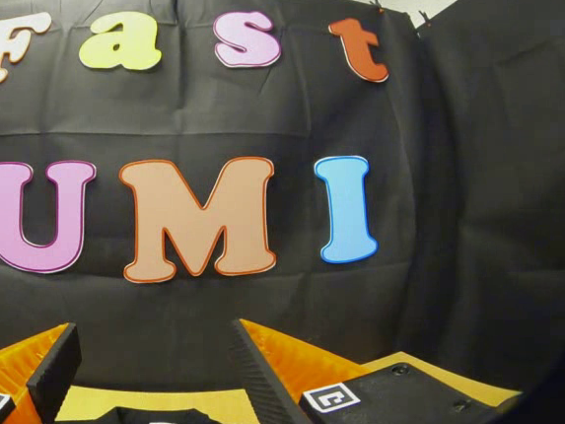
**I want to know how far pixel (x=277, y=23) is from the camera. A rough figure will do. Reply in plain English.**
I'd estimate 0.78 m.

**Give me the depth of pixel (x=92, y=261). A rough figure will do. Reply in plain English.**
Approximately 0.56 m.

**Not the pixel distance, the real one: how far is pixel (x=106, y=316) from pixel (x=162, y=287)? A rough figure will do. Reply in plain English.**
About 0.14 m, straight-line.

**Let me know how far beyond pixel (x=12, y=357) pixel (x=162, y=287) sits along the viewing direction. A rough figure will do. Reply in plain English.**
About 0.52 m further away.

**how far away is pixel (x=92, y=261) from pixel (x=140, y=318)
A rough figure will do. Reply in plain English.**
Around 0.17 m, point to point.

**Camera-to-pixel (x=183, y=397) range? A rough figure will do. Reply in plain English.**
Close to 0.57 m.

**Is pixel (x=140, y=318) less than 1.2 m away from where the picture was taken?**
Yes.

